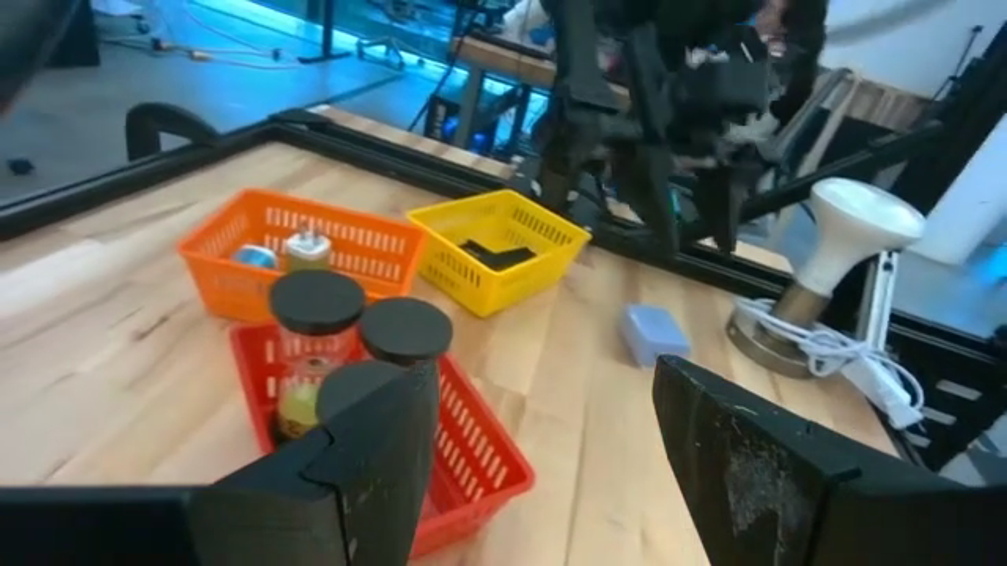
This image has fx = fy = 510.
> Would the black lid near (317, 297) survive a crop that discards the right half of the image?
yes
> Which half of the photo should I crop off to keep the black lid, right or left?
right
